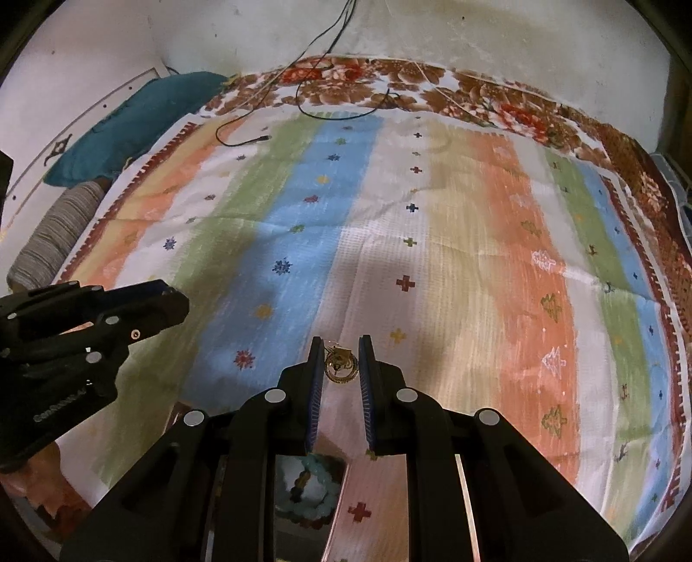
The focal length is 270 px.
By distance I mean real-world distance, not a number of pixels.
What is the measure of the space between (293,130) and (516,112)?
0.594 meters

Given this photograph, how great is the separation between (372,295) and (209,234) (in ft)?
0.804

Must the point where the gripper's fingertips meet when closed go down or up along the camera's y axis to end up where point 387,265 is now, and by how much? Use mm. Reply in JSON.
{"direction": "up", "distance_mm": 56}

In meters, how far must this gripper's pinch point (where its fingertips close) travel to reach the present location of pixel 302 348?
0.132

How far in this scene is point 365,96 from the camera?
1.902 ft

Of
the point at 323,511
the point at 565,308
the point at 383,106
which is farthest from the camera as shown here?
the point at 383,106

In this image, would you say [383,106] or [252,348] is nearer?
[252,348]

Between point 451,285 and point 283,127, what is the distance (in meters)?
0.489

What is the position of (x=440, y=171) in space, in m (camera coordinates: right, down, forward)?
(0.155, -0.181, 0.389)

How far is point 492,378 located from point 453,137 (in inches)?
18.45

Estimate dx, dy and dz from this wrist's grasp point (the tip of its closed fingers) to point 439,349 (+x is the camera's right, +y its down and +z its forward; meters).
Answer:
(0.089, 0.028, 0.109)

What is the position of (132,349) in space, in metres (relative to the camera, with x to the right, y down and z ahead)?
(-0.264, 0.082, 0.244)

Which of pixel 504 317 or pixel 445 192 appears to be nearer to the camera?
pixel 504 317

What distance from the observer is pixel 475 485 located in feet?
0.168

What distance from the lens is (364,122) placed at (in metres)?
0.496

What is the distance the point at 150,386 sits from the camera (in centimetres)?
22.1

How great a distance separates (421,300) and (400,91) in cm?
62.6

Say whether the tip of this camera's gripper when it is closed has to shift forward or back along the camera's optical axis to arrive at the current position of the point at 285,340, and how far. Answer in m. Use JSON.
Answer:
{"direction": "forward", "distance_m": 0.127}

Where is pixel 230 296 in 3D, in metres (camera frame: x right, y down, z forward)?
(-0.132, 0.016, 0.287)

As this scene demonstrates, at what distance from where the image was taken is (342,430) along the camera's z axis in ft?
0.679

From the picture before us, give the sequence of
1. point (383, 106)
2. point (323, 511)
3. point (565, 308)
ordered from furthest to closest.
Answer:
point (383, 106) → point (565, 308) → point (323, 511)

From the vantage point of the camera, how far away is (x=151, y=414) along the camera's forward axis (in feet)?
0.665

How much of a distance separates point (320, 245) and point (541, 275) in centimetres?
28.7

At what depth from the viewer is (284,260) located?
0.310 metres

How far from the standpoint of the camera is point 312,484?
0.178 metres

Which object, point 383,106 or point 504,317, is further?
point 383,106

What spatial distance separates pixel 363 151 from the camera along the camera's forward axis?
0.430 metres
